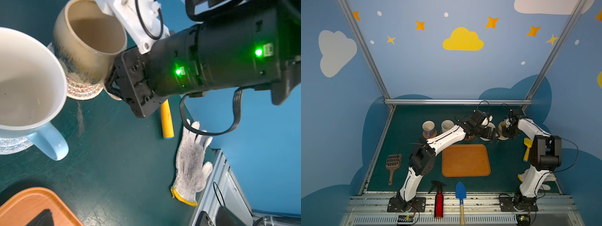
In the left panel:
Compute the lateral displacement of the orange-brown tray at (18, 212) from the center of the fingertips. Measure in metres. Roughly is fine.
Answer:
It comes to 0.14 metres to the left.
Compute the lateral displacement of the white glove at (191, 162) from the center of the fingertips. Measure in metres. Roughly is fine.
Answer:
It comes to 0.15 metres to the right.
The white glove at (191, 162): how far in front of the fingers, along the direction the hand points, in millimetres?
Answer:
265 millimetres ahead.
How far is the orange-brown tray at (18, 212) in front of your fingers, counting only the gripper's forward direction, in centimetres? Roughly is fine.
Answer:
Roughly 7 centimetres.
